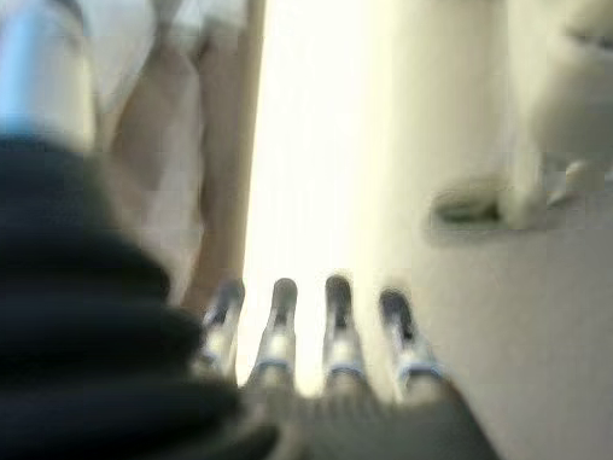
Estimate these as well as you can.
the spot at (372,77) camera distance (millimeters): 617
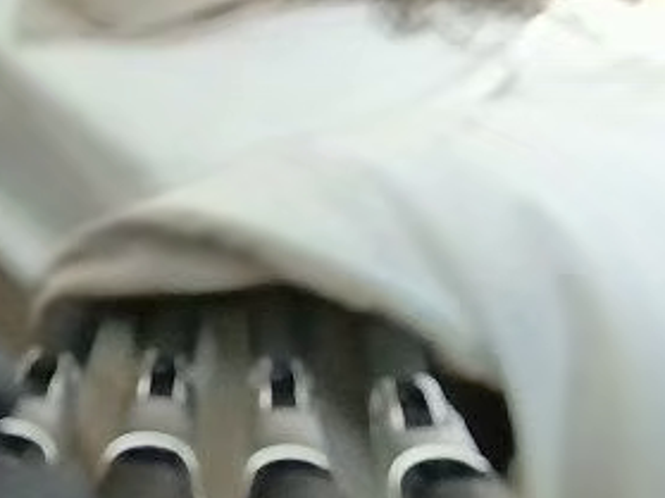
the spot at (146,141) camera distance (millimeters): 497
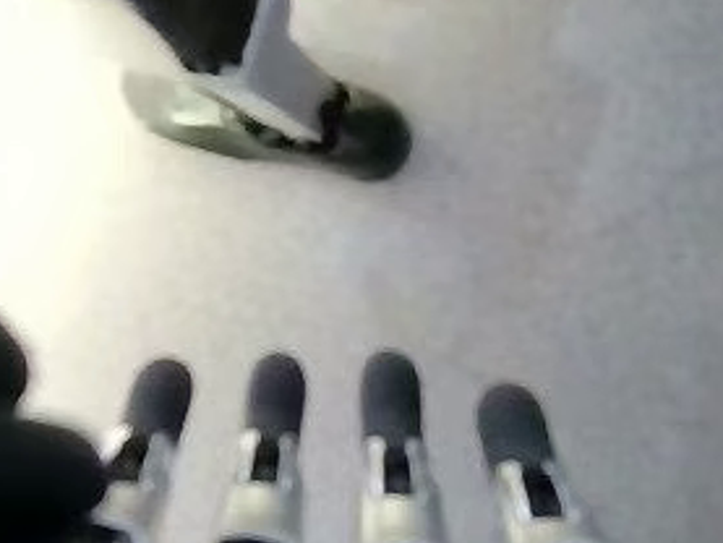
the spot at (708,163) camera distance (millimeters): 533
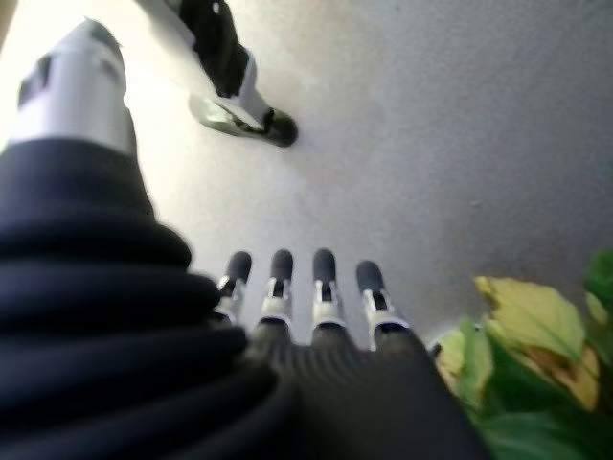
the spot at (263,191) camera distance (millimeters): 529
